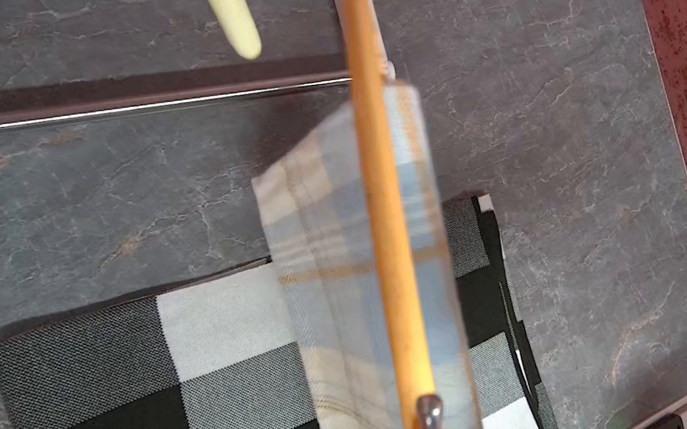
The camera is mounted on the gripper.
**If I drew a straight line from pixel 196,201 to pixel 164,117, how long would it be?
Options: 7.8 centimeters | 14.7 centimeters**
7.8 centimeters

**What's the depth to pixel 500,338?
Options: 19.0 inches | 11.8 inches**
19.0 inches

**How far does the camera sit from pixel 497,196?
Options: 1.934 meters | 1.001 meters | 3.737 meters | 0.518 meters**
0.518 meters

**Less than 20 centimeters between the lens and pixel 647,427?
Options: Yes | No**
No

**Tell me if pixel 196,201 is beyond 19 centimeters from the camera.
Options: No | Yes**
Yes

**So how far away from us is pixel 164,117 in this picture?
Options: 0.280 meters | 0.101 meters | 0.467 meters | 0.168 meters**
0.467 meters

